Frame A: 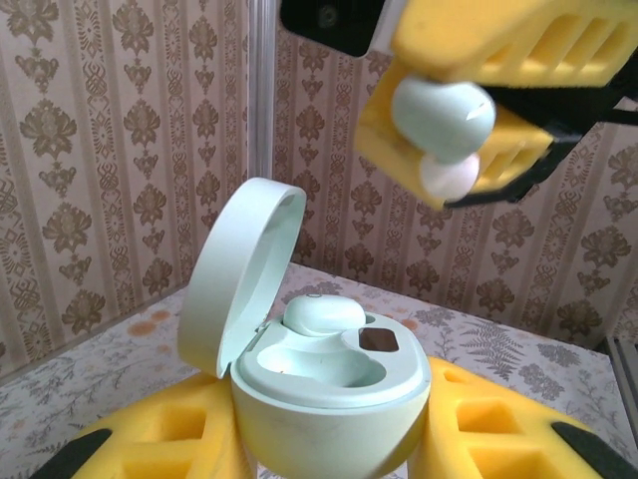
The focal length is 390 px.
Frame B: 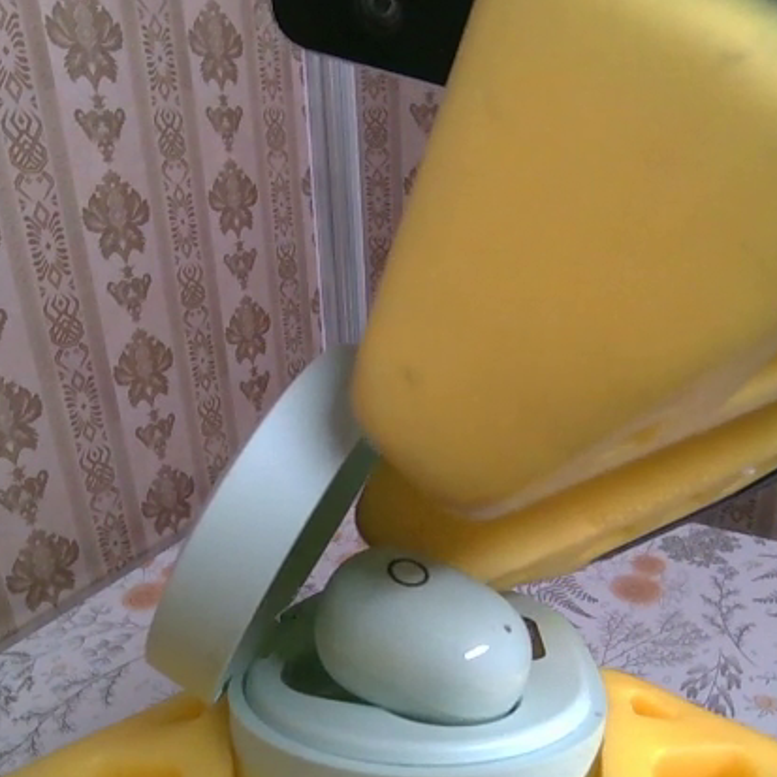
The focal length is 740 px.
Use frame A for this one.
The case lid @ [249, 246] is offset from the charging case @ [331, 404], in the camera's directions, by 1.3 cm to the left, 2.4 cm up and 0.1 cm forward.
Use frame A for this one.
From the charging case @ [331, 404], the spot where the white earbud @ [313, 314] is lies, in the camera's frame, 0.3 cm to the left, 0.9 cm up and 2.5 cm forward.
